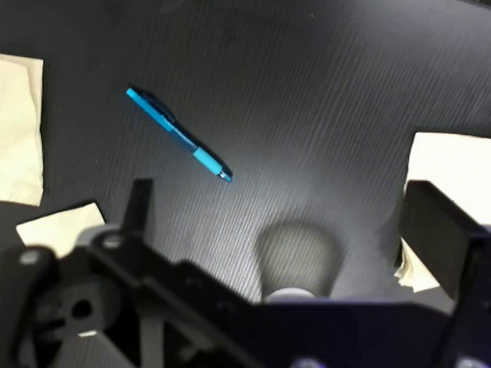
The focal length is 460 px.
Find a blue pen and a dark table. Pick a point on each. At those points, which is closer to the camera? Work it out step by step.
Blue pen: pixel (185, 138), depth ≈ 45.5 cm
Dark table: pixel (318, 42), depth ≈ 40.8 cm
Comparison: 40.8 < 45.5
Answer: dark table
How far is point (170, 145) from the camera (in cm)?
46.5
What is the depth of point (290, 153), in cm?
45.1
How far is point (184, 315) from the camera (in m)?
0.08
